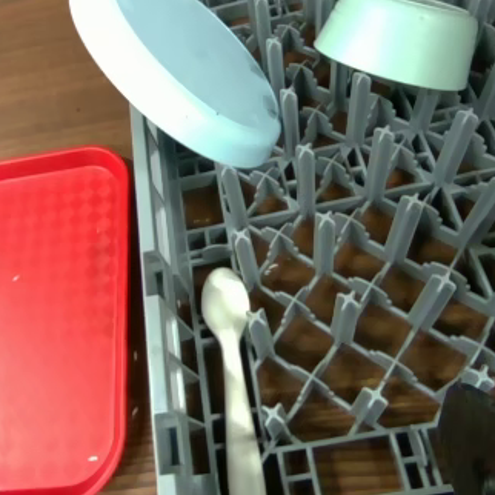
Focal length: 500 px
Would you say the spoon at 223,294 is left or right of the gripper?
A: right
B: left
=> A
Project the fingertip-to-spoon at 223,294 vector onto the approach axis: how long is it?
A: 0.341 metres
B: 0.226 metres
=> B
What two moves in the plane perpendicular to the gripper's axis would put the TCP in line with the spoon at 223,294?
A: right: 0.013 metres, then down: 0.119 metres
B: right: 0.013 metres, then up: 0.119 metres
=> A
